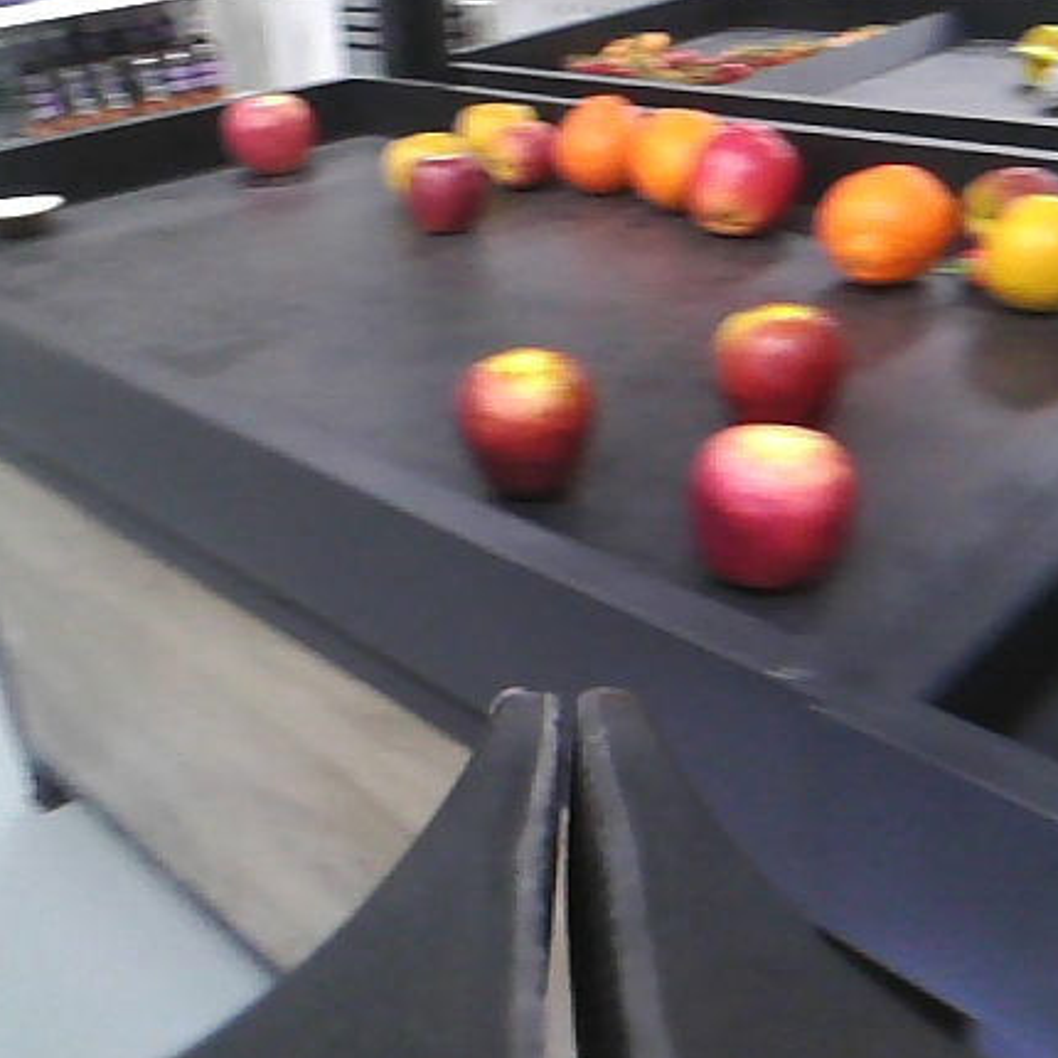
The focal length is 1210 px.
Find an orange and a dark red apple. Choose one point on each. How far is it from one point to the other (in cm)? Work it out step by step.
Orange: at (884, 222), depth ≈ 92.9 cm
Dark red apple: at (749, 166), depth ≈ 106.9 cm
Offset in the image plane ≈ 11.4 cm
Depth offset = 106.9 − 92.9 = 14.0 cm
Straight-line distance = √(offset in the image plane² + depth offset²) = √(11.4² + 14.0²) = 18.1 cm
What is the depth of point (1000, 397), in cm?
77.8
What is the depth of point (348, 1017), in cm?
6.5
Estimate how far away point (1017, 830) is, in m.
0.371
